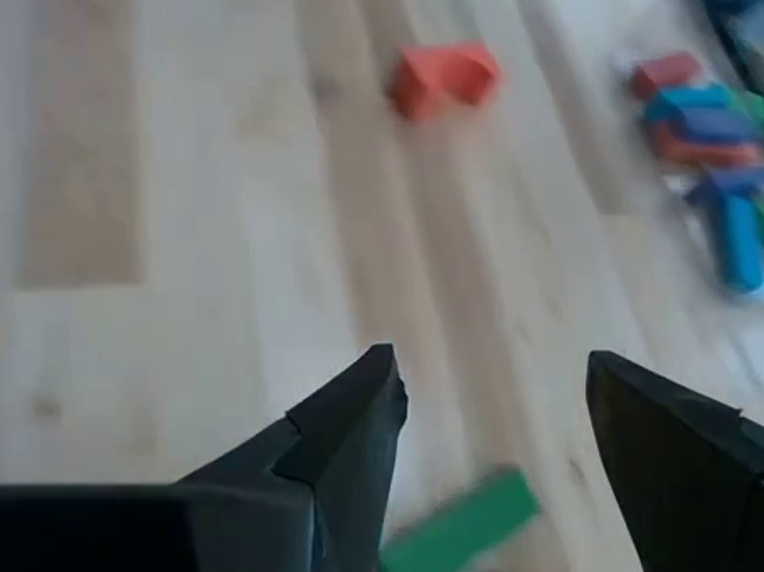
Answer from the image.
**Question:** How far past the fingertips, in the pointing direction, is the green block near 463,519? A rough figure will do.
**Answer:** 0.08 meters.

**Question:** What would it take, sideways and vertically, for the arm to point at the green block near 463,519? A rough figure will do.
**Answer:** Left 0.01 meters / down 0.12 meters.

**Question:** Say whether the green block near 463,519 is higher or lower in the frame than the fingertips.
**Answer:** Lower.

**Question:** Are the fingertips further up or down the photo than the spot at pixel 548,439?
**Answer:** Up.

